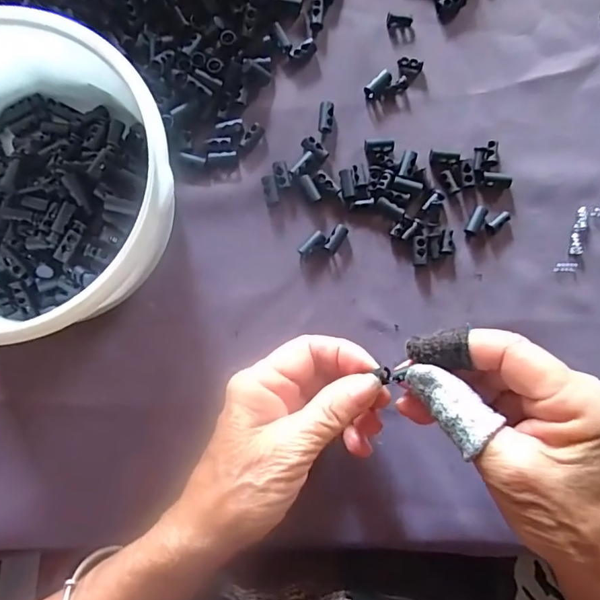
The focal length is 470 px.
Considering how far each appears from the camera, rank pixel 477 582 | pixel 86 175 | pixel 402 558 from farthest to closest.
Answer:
pixel 402 558 > pixel 477 582 > pixel 86 175

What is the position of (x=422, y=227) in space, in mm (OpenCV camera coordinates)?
(77, -46, 293)

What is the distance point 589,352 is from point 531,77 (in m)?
0.183

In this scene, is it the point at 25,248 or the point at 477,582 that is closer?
the point at 25,248

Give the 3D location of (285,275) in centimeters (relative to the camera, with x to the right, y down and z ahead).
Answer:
(-0.9, -1.6, 29.5)

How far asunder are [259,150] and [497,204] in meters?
0.158

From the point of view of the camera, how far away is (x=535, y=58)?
0.307 meters

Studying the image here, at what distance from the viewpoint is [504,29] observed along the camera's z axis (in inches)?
12.18

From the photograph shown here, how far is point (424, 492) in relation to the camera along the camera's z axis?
283 mm

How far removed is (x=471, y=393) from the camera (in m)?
0.209

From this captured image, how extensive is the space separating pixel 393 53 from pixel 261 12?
89 mm

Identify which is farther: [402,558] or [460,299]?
[402,558]

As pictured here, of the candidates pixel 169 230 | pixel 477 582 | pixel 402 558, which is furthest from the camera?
pixel 402 558

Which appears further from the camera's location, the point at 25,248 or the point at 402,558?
the point at 402,558

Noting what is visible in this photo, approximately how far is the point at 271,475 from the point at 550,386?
0.417 ft

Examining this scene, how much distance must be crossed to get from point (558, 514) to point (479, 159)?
0.208 m

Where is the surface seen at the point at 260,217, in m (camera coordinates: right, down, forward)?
(-0.025, -0.053, 0.298)

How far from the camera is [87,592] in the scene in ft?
0.756

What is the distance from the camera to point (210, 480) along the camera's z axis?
0.219m

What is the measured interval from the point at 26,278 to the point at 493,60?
1.067 feet

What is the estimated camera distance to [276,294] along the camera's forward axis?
294 mm

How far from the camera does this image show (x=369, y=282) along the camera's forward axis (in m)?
0.295

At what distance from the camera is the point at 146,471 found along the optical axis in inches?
11.18
